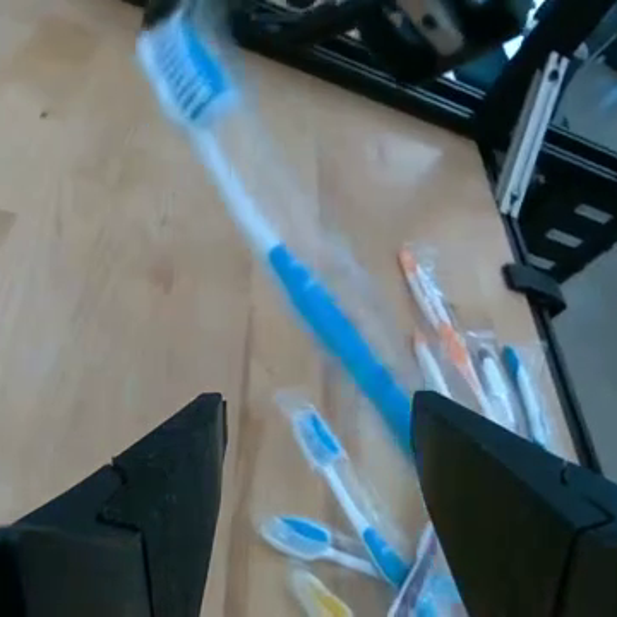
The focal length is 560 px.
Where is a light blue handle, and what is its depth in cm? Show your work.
Location: (393, 568)
Opposite edges: (364, 534), (404, 580)
Size in pixels = √((404 − 364)² + (580 − 534)²) = 61 px
Real size ≈ 2.8 cm
Distance = focal length × real size ÷ size in pixels = 560 × 2.8 ÷ 61 = 25.7 cm
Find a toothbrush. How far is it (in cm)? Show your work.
Location: (317, 443)
Opposite edges: (299, 411), (401, 581)
Size in pixels = √((401 − 299)² + (581 − 411)²) = 198 px
Real size ≈ 9.5 cm
Distance = focal length × real size ÷ size in pixels = 560 × 9.5 ÷ 198 = 26.9 cm
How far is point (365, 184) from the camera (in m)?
0.457
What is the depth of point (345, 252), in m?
0.395
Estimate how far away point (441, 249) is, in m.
0.441
